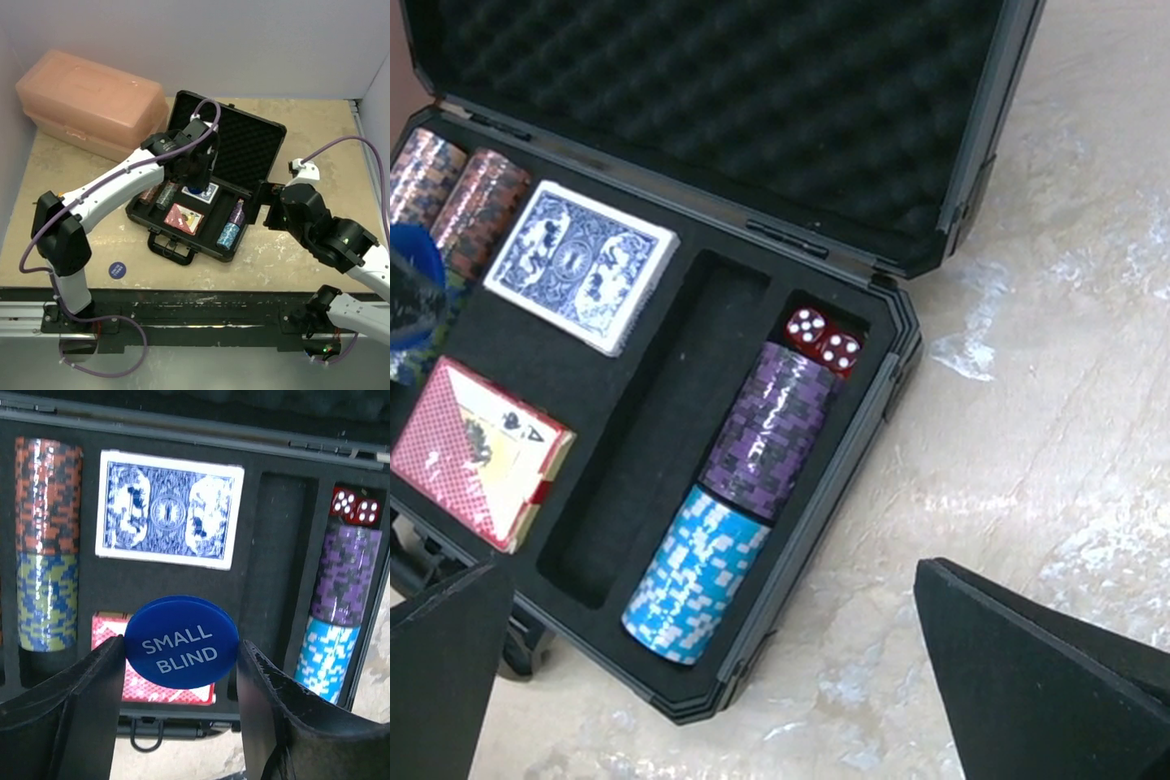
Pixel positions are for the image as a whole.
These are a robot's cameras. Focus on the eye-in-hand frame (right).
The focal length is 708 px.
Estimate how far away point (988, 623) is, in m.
0.105
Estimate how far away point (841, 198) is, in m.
0.318
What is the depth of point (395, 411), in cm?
40.4
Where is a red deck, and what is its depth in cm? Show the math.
Pixel: (476, 447)
Opposite edges: (445, 509), (510, 397)
Size in pixels = √((510 - 445)² + (509 - 397)²) = 129 px
Actual size ≈ 6.5 cm
Distance = focal length × actual size / size in pixels = 708 × 6.5 / 129 = 35.7 cm
